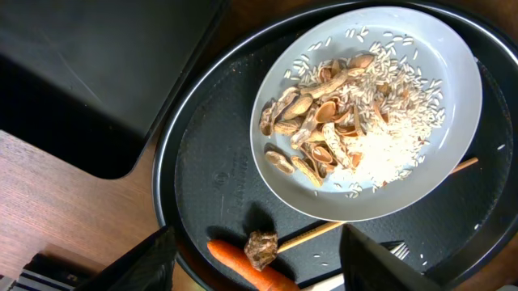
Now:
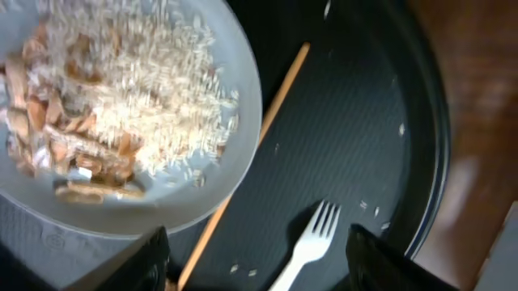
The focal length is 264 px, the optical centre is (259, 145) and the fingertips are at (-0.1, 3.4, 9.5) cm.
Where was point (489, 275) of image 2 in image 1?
out of view
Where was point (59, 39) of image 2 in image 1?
[373, 76]
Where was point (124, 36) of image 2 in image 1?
[406, 98]
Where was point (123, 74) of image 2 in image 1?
[395, 121]
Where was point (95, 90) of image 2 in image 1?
[378, 122]
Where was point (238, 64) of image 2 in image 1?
[436, 145]
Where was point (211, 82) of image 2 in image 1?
[416, 147]
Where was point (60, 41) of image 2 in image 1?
[373, 78]
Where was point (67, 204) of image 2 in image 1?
[266, 162]
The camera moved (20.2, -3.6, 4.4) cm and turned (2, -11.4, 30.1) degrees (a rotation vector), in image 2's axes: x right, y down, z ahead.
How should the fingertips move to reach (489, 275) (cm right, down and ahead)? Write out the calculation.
Same point in image 1: out of view, so can't triangulate
Depth by eye ~ 23.7 cm
Right of the camera ~ 20.9 cm
Down from the camera ~ 11.8 cm
Offset = (right, down, depth) - fingertips = (20.9, 11.8, 23.7) - (-0.1, 3.4, 9.5) = (21.0, 8.4, 14.2) cm
Between the fingers? no
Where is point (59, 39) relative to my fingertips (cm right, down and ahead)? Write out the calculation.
Same point in image 1: (373, 76)
Lens distortion: small
With the camera's turn undone = (373, 76) rotated by (-2, 11.4, -30.1) degrees = (383, 14)
Disparity in x = 383 - 59 = 324 px
Pixels from centre = 383 - 259 = 124 px
Depth = (focal length * move right - pixels from centre * move ahead) / disparity = (264 * 20.2 - 124 * 4.4) / 324 = (5332.8 - 545.6) / 324 = 4787.2 / 324 = 14.8 cm
Right of the camera ~ -11.4 cm
Down from the camera ~ -6.1 cm
Offset = (right, down, depth) - fingertips = (-11.4, -6.1, 14.8) - (-0.1, 3.4, 9.5) = (-11.3, -9.5, 5.3) cm
Between the fingers? no
